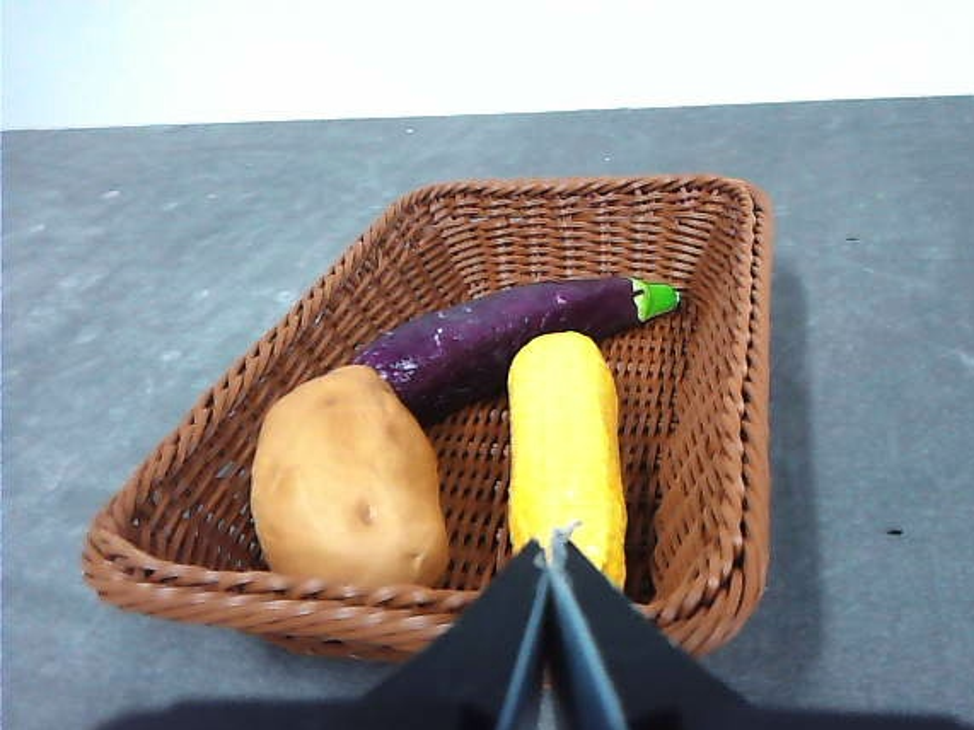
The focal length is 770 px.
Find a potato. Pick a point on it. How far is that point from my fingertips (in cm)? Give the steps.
Where the fingertips would meet: at (558, 555), depth ≈ 13.4 cm
Potato: at (347, 510), depth ≈ 22.3 cm
Forward = object depth - fingertip depth = 22.3 - 13.4 = 8.9 cm
Right of the fingertips ≈ -6.1 cm
Down from the fingertips ≈ 0.4 cm
Total distance = √(forward² + right² + down²) = √(8.9² + (-6.1)² + 0.4²) = 10.8 cm
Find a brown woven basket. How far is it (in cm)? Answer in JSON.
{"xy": [430, 256], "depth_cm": 40.2}
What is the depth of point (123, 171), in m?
0.686
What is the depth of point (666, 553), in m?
0.249
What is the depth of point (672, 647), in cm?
9.2
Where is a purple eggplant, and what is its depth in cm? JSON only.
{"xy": [446, 362], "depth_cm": 30.6}
